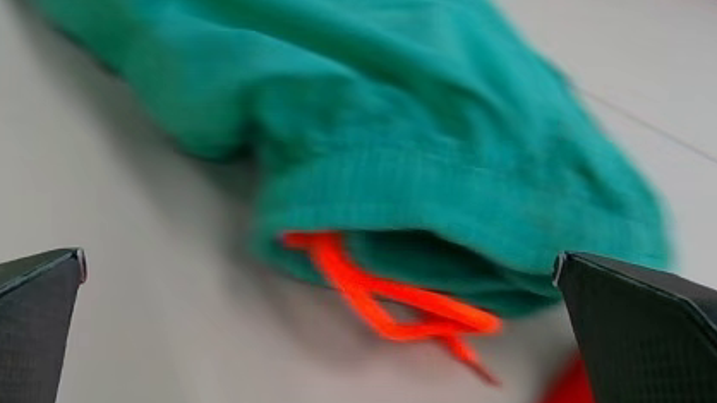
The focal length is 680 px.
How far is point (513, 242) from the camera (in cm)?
20.2
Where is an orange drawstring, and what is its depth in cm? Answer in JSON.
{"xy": [448, 318], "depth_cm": 21.4}
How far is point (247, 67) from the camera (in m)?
0.213
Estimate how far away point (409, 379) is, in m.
0.208
